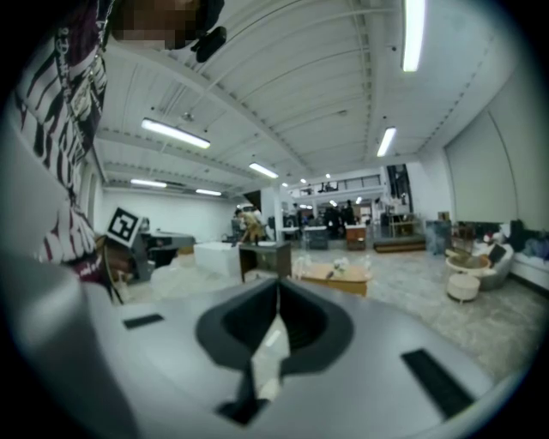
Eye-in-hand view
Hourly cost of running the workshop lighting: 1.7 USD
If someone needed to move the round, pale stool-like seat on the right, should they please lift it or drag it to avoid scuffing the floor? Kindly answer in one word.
Lift

The surface at (256, 185) is how far from the camera? Use a full sentence.
The camera is separated from the surface at (256, 185) by 579 centimetres.

How much farther away does the surface at (295, 154) sit than the surface at (339, 275)? Use a full sentence.
Relative to the camera, the surface at (295, 154) is deeper than the surface at (339, 275) by 201 centimetres.

In terms of distance from the camera, does the coffee table @ (337, 276) exceed the surface at (272, 182)? (yes/no)
no

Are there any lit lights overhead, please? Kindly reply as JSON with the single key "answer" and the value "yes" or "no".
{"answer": "yes"}

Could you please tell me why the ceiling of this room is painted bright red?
The ceiling is actually white, not bright red.

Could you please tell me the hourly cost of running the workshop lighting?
1.7 USD per hour

